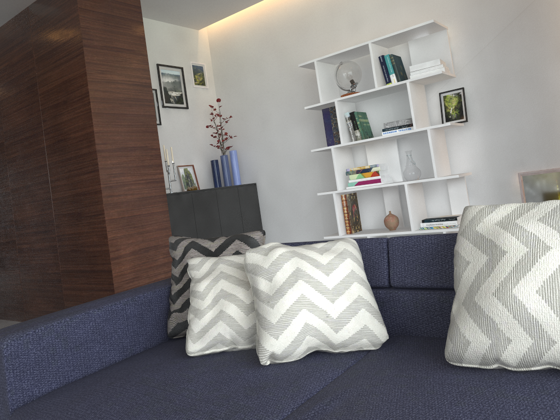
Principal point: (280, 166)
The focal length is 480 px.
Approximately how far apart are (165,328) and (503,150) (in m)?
2.59

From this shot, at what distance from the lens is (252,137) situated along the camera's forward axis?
4.75m

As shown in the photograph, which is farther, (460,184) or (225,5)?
(225,5)

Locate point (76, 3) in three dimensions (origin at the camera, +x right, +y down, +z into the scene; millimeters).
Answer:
(-1440, -1161, 3423)

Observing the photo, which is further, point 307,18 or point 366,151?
point 307,18

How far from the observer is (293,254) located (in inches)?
61.6

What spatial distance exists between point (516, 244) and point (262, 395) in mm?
741

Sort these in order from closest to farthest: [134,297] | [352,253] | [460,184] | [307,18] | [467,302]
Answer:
1. [467,302]
2. [352,253]
3. [134,297]
4. [460,184]
5. [307,18]

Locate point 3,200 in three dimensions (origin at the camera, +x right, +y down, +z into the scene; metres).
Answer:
(-2.47, 0.30, 4.31)

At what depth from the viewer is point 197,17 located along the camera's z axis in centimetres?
460

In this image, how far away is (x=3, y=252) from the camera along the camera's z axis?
4360 mm

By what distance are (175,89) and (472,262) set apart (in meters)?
3.78

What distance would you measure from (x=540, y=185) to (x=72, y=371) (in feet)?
9.74

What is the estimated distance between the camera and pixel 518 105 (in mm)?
3289

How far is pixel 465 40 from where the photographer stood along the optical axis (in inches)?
137

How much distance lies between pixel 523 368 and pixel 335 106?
286cm

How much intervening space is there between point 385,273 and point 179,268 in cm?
82

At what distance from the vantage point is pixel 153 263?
3.61 m

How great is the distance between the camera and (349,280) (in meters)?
1.53

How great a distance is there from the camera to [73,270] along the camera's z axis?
3.64 meters

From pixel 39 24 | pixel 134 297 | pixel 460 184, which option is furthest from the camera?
pixel 39 24

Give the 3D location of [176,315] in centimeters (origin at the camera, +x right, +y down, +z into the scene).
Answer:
(-39, 57, 184)

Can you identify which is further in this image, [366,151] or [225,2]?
[225,2]
